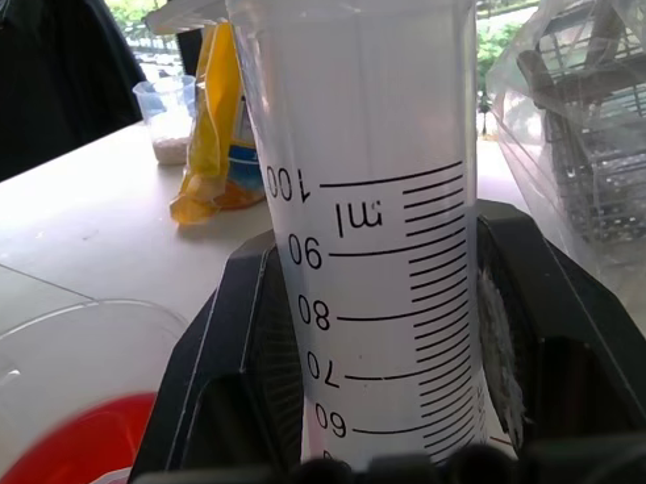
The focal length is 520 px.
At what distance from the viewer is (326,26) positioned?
0.215 ft

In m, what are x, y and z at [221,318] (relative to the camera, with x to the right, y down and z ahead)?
(-0.014, 0.010, 0.071)

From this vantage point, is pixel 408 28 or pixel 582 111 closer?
pixel 408 28

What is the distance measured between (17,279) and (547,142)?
0.414 meters

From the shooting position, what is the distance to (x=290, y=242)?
0.079 m

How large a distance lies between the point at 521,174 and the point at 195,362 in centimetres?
29.4

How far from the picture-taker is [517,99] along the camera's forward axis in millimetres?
306

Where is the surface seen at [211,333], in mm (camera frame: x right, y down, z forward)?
(-15, 12, 69)

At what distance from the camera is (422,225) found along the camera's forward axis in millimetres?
73

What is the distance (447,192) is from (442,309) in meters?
0.019

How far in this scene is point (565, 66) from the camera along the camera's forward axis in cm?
28.8

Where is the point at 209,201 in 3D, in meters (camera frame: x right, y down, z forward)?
(-0.108, -0.039, 0.494)

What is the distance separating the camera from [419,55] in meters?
0.067

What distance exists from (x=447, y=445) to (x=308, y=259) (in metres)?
0.042

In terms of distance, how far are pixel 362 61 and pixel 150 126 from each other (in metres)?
0.637

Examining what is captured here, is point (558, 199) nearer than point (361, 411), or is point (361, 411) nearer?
point (361, 411)

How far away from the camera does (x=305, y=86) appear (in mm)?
69

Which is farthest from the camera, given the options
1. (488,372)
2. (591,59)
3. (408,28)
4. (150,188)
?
(150,188)

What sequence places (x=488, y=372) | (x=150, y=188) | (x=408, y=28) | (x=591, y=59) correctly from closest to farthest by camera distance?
(x=408, y=28) → (x=488, y=372) → (x=591, y=59) → (x=150, y=188)

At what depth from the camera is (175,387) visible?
64 mm

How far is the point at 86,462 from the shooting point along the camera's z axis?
0.733 ft

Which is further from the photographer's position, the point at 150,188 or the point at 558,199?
the point at 150,188

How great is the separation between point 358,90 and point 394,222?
0.019 m
